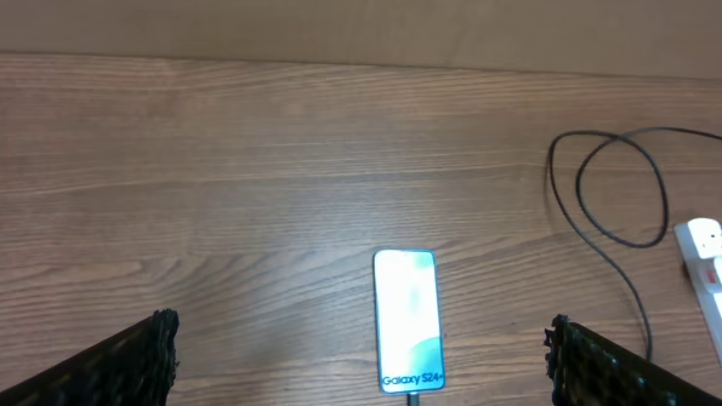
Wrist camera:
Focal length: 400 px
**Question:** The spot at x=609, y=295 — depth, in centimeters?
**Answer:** 52.9 centimeters

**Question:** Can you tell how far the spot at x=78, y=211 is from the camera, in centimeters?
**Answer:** 42.7 centimeters

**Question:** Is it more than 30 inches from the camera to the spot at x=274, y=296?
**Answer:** no

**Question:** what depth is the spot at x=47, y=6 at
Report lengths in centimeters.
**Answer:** 40.8 centimeters

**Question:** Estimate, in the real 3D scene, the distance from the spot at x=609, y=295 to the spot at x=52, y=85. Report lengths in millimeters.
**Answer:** 748 millimeters

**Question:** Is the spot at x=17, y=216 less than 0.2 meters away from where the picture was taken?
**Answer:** no

